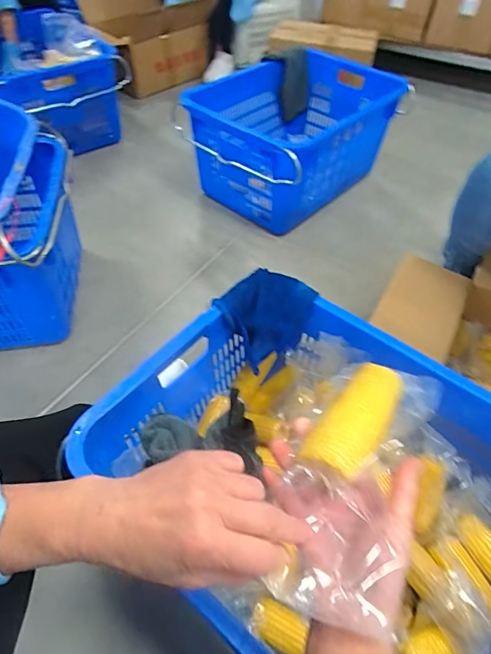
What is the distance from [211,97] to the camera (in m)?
1.219

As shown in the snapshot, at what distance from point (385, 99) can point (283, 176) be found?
0.418 m

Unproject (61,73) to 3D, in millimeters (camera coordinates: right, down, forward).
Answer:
(-537, -742, 1196)

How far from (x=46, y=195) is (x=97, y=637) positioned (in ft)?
2.556

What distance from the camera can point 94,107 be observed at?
1.345 meters

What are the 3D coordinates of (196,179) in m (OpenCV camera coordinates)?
(-0.162, -0.485, 1.350)

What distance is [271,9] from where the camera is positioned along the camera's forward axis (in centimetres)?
186.6

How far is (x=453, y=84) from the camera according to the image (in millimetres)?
1794

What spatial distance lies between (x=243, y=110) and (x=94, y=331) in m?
0.873

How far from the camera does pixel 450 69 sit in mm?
1794

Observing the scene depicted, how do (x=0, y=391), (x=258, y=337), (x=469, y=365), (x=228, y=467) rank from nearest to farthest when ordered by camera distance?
(x=228, y=467) → (x=258, y=337) → (x=469, y=365) → (x=0, y=391)

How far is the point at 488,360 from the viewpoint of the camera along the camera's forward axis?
799 millimetres

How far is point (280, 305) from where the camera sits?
670 millimetres

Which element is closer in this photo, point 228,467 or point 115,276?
point 228,467

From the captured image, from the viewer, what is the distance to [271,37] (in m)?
1.955

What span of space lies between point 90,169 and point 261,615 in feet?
4.720

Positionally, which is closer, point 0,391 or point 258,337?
point 258,337

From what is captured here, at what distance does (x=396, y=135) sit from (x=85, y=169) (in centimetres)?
123.4

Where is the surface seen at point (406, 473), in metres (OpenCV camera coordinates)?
(0.119, 0.108, 0.303)

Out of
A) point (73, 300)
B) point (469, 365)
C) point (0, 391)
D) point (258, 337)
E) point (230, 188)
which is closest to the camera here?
point (258, 337)

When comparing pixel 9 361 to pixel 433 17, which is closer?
pixel 9 361

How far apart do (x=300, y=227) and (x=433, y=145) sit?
0.878 m

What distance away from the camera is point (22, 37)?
1474 mm
